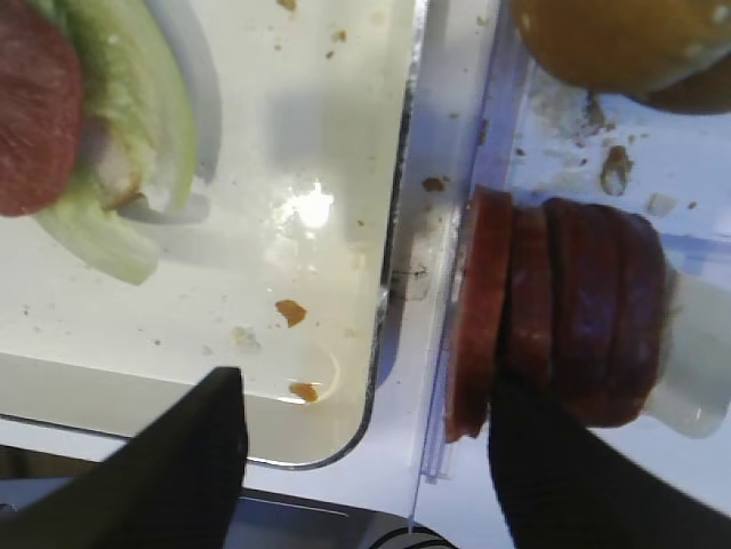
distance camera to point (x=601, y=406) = 13.7 cm
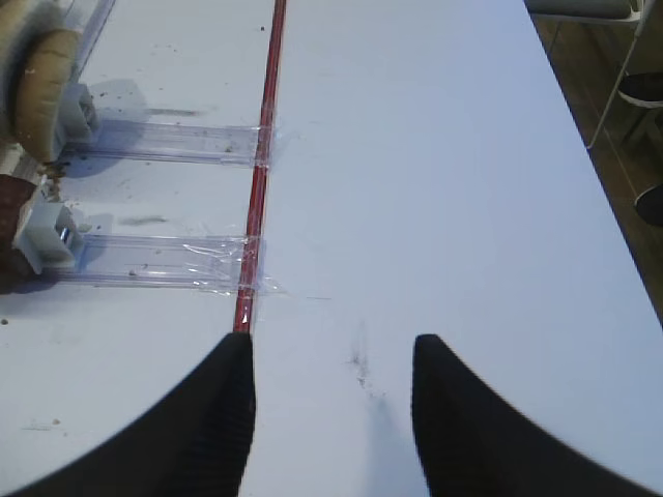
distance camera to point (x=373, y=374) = 29.6 cm
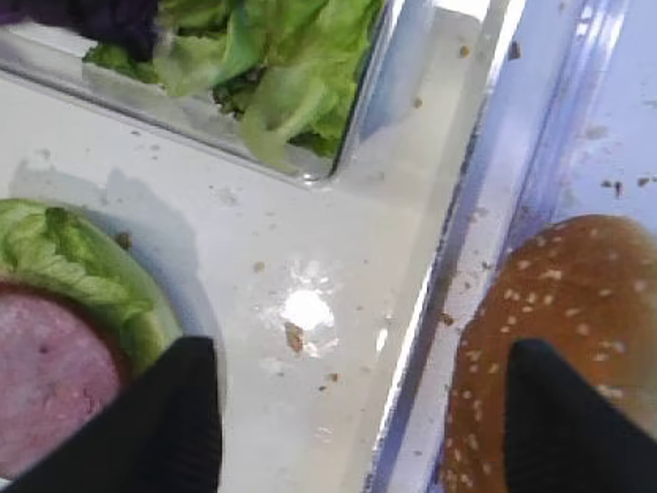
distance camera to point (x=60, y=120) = 28.6 cm
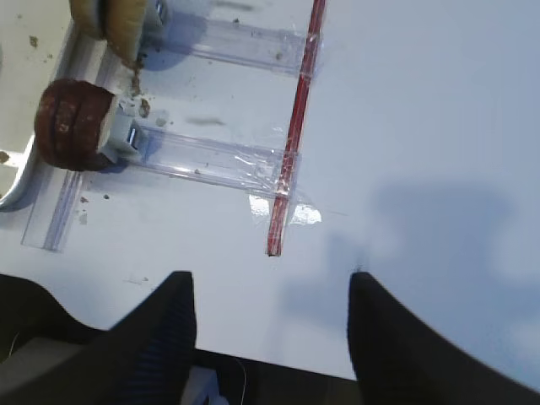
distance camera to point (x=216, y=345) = 30.5 cm
